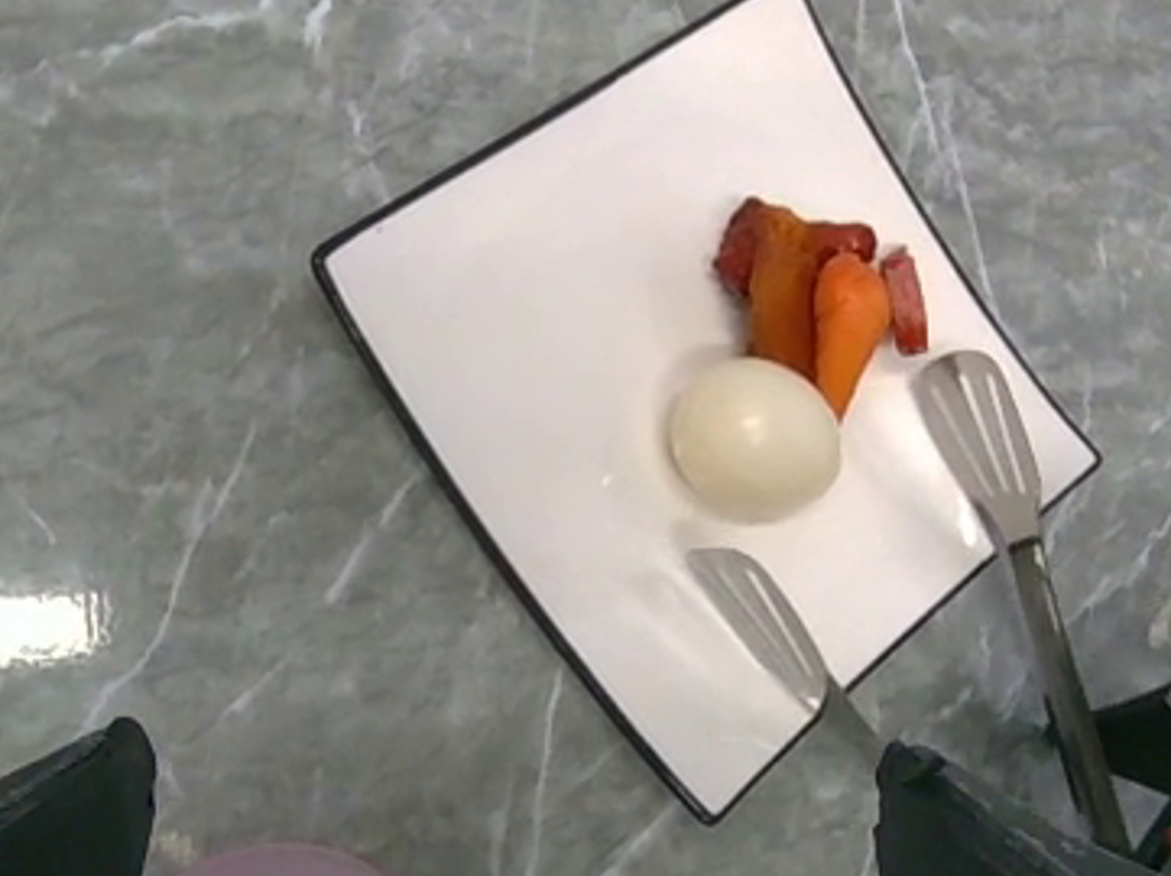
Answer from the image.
Quick check: width of the white ball near [754, 429]?

About 5.0 cm, judging by the image.

Compute the depth of the plate near [533, 300] in camera coordinates.

It's about 40.8 cm away.

What is the distance between the camera and the white ball near [754, 429]?

40.2 cm from the camera.

How much distance lies between the white ball near [754, 429] and the plate near [533, 300], point to point?

Straight line: 8.2 cm.

